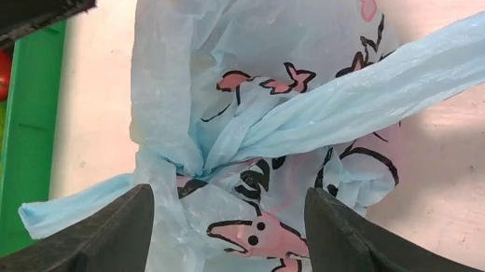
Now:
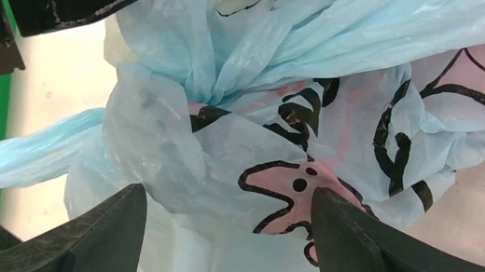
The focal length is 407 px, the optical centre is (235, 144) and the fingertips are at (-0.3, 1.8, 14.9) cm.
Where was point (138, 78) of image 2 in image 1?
[146, 162]
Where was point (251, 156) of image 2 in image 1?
[217, 213]
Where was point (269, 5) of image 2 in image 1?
[232, 112]
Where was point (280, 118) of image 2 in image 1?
[242, 181]
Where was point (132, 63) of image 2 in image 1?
[144, 152]
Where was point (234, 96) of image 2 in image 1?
[218, 169]
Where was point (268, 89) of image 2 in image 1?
[240, 162]
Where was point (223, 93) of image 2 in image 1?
[211, 167]
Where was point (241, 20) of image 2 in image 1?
[215, 124]
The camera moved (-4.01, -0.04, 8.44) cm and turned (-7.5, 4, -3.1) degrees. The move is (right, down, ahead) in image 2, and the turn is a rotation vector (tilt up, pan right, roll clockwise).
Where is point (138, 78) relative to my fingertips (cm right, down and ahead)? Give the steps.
In image 1: (146, 162)
Lens distortion: small
Without the rotation = (146, 162) rotated by (7.5, -4, 3.1) degrees = (116, 103)
Parallax in y = 103 − 78 = 25 px
Pixels from centre = 103 − 144 = -41 px
Depth = (focal length × move down − pixels from centre × move ahead) / parallax = (407 × (-0.04) − (-41) × 8.44) / 25 = (-16.28 − (-346.04)) / 25 = 329.76 / 25 = 13.2 cm
Right of the camera = (x − centre x) × depth / focal length = (138 − 235) × 13.2 / 407 = -3.1 cm
Down from the camera = (y − centre y) × depth / focal length = (78 − 144) × 13.2 / 407 = -2.1 cm
Offset = (right, down, depth) − fingertips = (-3.1, -2.1, 13.2) − (-0.3, 1.8, 14.9) = (-2.8, -3.9, -1.7) cm
Between the fingers? no
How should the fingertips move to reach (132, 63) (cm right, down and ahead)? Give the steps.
In image 1: (144, 152)
Lens distortion: small
Without the rotation = (144, 152) rotated by (7.5, -4, 3.1) degrees = (114, 92)
Parallax in y = 92 − 63 = 29 px
Pixels from centre = 92 − 144 = -52 px
Depth = (focal length × move down − pixels from centre × move ahead) / parallax = (407 × (-0.04) − (-52) × 8.44) / 29 = (-16.28 − (-438.88)) / 29 = 422.6 / 29 = 14.6 cm
Right of the camera = (x − centre x) × depth / focal length = (132 − 235) × 14.6 / 407 = -3.7 cm
Down from the camera = (y − centre y) × depth / focal length = (63 − 144) × 14.6 / 407 = -2.9 cm
Offset = (right, down, depth) − fingertips = (-3.7, -2.9, 14.6) − (-0.3, 1.8, 14.9) = (-3.4, -4.7, -0.3) cm
Between the fingers? no
